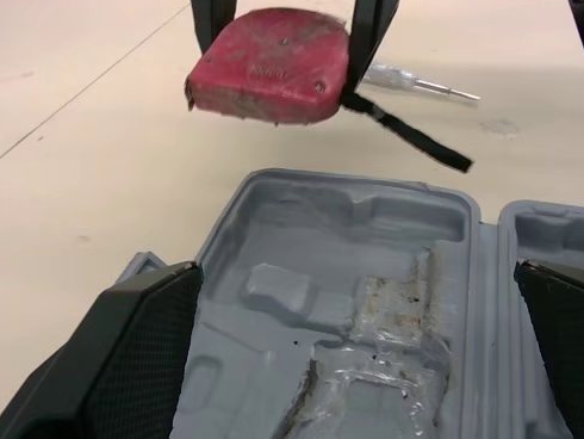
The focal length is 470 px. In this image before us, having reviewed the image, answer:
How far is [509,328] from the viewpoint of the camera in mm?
167

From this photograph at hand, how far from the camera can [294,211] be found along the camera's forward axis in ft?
0.825

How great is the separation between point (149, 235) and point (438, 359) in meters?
0.166

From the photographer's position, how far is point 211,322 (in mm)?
203

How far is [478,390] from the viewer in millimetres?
152

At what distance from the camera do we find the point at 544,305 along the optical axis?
8.8 centimetres

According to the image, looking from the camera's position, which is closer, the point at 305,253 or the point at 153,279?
the point at 153,279

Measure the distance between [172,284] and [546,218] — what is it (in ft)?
0.594

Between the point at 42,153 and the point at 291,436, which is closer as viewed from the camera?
the point at 291,436

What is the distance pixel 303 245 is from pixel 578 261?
130 mm

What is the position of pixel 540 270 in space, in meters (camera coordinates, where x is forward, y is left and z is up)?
(0.092, -0.051, -0.010)

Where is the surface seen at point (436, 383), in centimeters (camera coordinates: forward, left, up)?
(17.0, -5.4, -6.1)

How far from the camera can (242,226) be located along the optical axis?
0.239 meters

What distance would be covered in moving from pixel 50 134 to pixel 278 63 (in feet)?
0.775

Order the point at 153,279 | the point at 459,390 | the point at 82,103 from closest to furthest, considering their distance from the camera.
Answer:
the point at 153,279 → the point at 459,390 → the point at 82,103

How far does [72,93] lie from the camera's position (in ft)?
1.297

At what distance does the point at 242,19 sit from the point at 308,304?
0.400 ft

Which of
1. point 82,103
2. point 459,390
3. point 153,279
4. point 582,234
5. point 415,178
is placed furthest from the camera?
point 82,103

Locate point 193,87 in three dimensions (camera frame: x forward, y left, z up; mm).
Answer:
(184, 38, 50)

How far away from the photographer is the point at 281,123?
0.604 ft

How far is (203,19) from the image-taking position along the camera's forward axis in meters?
0.206

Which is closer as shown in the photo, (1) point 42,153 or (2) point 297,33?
(2) point 297,33

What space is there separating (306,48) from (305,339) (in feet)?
0.382
